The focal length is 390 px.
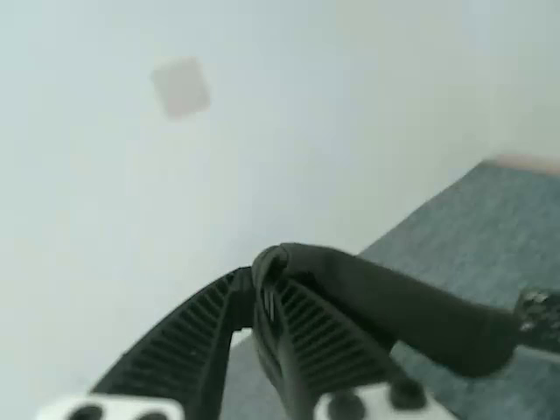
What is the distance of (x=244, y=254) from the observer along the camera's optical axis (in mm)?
573

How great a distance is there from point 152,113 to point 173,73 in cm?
5.3

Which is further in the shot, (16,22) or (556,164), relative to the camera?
(556,164)

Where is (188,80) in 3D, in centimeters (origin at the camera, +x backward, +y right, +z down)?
(-47.9, -10.9, -15.7)

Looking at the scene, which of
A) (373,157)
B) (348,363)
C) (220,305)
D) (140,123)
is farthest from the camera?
(373,157)

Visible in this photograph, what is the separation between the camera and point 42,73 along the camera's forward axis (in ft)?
1.325

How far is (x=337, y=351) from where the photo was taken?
0.299 ft

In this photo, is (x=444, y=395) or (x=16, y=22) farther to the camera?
(x=444, y=395)

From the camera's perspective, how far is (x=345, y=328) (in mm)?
98

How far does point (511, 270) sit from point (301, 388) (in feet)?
1.833

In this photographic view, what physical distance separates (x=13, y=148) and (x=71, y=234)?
10.9cm

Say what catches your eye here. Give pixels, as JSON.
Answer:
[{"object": "black shirt", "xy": [393, 306]}]

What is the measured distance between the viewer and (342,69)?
56.9 centimetres

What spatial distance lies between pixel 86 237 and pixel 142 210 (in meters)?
0.069

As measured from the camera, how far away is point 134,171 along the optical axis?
1.551ft

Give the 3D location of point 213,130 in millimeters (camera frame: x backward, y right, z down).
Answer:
(-507, -83, -103)

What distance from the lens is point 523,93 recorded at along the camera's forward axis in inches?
26.71

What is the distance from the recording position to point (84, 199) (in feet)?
1.485
